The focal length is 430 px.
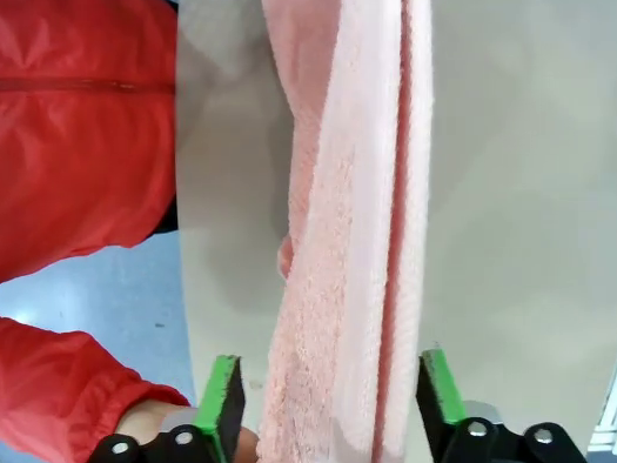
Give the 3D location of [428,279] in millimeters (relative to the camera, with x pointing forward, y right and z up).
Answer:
(490, 142, -56)

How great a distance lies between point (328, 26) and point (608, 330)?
500mm

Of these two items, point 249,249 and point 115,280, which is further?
point 115,280

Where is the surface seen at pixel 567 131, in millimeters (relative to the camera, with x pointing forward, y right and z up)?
(417, 293, 119)

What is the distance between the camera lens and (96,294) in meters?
1.789

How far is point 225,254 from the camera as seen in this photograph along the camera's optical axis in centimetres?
55.3

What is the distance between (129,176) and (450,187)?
0.385 m

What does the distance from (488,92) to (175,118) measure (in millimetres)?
391

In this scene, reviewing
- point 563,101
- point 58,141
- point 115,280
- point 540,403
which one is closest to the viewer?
point 58,141

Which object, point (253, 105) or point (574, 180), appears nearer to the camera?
point (574, 180)

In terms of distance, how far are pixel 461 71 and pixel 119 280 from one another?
167.9 centimetres

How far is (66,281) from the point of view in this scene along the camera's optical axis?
183.8 cm

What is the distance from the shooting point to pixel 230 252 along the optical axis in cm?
55.0

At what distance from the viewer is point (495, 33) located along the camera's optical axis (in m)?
0.419

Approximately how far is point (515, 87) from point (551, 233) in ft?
0.571

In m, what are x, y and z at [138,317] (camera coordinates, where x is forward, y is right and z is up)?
(1.738, -0.747, -0.367)

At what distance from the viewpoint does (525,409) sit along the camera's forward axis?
1.591 feet

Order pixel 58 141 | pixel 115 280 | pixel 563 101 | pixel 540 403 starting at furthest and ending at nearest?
1. pixel 115 280
2. pixel 540 403
3. pixel 563 101
4. pixel 58 141

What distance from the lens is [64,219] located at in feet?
1.373

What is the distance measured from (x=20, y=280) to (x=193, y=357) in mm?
1958

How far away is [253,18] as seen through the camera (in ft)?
1.603

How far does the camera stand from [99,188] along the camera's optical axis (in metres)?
0.453

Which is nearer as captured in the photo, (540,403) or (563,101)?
(563,101)
